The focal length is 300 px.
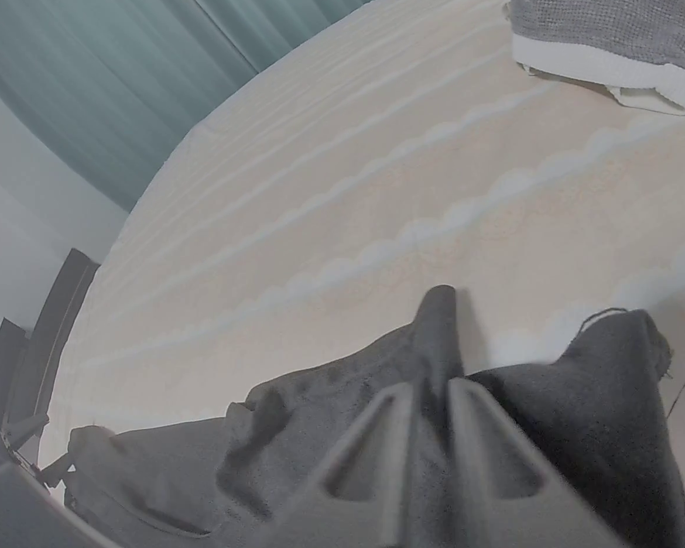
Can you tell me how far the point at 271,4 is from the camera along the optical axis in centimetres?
98.5

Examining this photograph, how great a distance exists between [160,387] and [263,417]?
0.182 m

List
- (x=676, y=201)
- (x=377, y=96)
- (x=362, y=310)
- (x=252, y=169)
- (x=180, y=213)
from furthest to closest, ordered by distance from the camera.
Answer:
(x=180, y=213) → (x=252, y=169) → (x=377, y=96) → (x=362, y=310) → (x=676, y=201)

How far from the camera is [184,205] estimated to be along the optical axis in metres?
0.521

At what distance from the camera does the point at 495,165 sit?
146mm

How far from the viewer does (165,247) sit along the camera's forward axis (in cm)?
45.7

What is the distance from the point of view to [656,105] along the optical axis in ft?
0.291

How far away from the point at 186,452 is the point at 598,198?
26.5 centimetres

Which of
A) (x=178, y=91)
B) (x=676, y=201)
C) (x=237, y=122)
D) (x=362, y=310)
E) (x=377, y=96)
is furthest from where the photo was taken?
(x=178, y=91)

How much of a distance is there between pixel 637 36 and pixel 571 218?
12.9 centimetres

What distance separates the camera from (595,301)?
0.088m

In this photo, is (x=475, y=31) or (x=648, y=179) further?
(x=475, y=31)

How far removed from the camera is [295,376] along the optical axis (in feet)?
0.488

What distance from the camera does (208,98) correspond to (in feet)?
4.506

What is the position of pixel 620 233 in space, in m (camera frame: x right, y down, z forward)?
(0.111, -0.013, 0.089)

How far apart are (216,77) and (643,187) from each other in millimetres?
1671

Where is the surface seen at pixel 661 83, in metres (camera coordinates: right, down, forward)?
(0.162, -0.097, 0.081)

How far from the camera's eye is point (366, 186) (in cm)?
21.0

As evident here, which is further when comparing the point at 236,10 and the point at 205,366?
the point at 236,10

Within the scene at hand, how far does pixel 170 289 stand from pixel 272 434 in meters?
0.279

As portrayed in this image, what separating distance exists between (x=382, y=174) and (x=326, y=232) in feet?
0.186

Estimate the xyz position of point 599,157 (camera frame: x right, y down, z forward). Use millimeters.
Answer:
(124, -55, 106)
